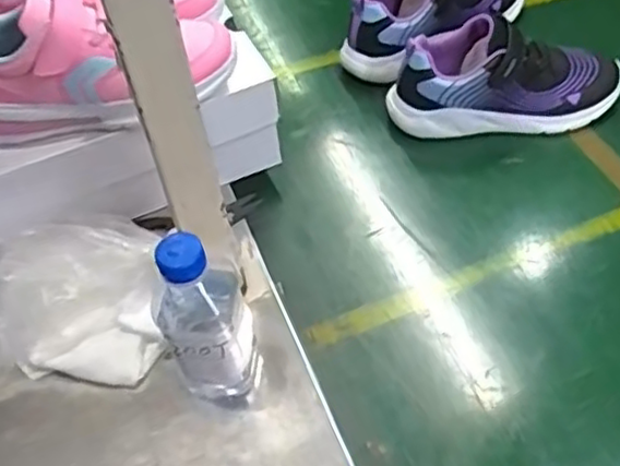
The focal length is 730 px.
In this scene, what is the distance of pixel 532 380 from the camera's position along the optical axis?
0.601m

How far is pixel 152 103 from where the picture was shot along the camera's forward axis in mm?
469

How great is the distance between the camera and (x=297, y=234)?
72.8cm

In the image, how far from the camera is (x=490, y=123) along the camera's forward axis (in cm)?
76.2

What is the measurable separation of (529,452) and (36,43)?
1.616 feet

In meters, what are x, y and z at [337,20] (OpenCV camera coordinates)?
(0.037, -0.285, 0.974)

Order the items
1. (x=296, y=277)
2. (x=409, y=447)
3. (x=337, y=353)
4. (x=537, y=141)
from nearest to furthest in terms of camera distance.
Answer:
(x=409, y=447), (x=337, y=353), (x=296, y=277), (x=537, y=141)

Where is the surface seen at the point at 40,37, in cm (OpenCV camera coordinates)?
(-20.6, -15.0, 56.6)

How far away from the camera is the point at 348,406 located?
598mm

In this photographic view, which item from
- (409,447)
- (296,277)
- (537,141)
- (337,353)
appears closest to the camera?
(409,447)

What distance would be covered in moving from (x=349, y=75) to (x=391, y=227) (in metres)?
0.226

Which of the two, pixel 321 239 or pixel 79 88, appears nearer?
pixel 79 88

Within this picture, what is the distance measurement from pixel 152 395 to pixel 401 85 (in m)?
0.402

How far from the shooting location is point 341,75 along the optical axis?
863mm

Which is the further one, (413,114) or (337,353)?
(413,114)

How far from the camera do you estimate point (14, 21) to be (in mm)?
595

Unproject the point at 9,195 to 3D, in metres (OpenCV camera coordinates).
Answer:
(-0.254, -0.031, 0.627)

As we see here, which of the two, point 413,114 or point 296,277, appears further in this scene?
point 413,114

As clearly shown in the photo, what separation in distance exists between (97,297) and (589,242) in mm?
450

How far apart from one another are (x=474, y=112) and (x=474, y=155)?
50 millimetres

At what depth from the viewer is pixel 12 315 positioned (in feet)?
1.958

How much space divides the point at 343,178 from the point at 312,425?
0.284 metres

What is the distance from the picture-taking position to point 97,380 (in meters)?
0.605
